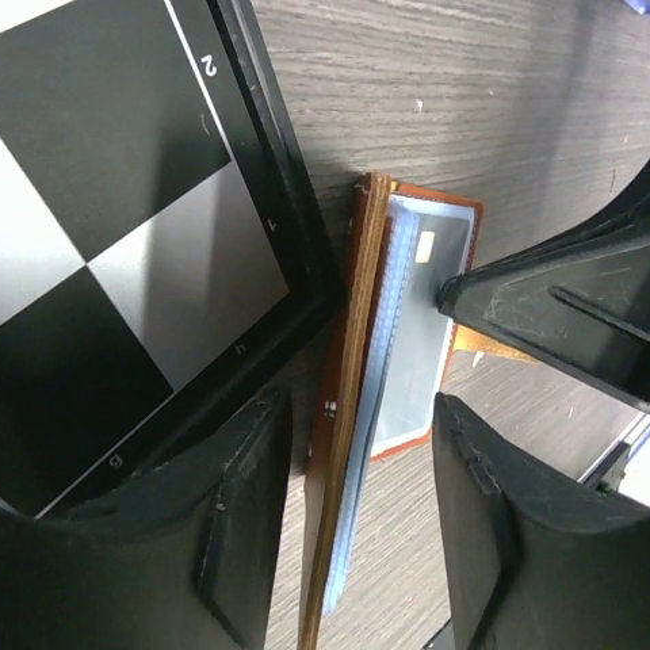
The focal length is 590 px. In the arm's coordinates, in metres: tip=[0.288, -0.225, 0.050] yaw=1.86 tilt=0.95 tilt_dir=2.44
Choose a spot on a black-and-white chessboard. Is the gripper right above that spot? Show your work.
Black-and-white chessboard: at (68, 280)
Spot straight below the gripper: (356, 397)
Gap right in the picture ≈ -0.058 m
Gap up in the picture ≈ 0.043 m
Picture right, in the arm's axes = (cos(yaw), sin(yaw)) = (cos(1.86), sin(1.86)) = (-0.285, 0.958)
Picture up, in the arm's axes = (-sin(yaw), cos(yaw)) = (-0.958, -0.285)
Move = gap right * picture right + gap up * picture up = -0.058 * (-0.285, 0.958) + 0.043 * (-0.958, -0.285) = (-0.025, -0.068) m
New position = tip + move = (0.288, -0.225) + (-0.025, -0.068) = (0.263, -0.293) m
Length of the move = sqrt((-0.025)^2 + (-0.068)^2) = 0.072 m
Lined up (within 0.02 m)? 0.072 >= 0.02, so no
